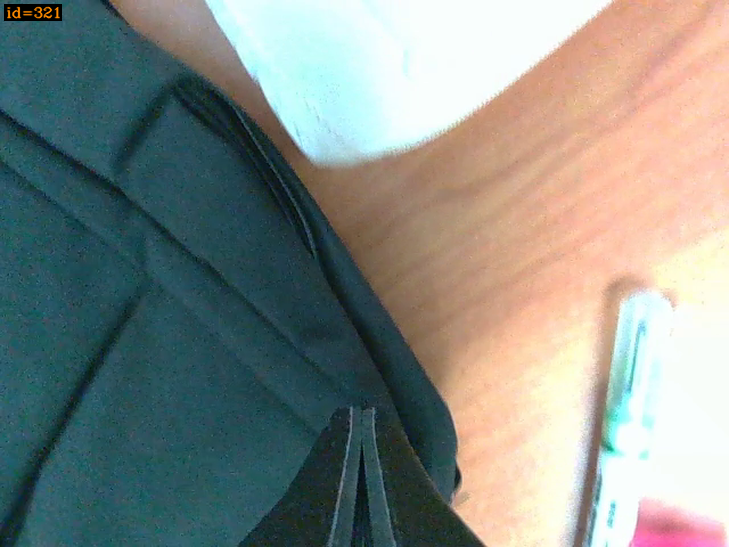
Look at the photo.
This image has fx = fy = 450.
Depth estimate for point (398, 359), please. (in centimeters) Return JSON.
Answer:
{"value_cm": 13.7}
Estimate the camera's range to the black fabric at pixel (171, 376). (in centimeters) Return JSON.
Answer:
{"value_cm": 16.1}
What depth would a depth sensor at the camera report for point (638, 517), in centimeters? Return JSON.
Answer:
{"value_cm": 12.5}
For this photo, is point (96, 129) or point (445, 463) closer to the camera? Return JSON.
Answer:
{"value": "point (445, 463)"}
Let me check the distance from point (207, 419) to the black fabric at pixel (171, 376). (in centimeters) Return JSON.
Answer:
{"value_cm": 2.1}
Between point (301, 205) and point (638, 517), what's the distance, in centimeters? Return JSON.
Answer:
{"value_cm": 13.5}
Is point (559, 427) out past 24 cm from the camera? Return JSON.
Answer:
{"value": false}
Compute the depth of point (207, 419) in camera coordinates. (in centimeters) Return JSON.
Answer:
{"value_cm": 15.7}
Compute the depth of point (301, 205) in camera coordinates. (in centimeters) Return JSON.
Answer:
{"value_cm": 14.3}
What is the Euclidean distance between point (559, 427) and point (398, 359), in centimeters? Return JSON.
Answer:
{"value_cm": 5.2}
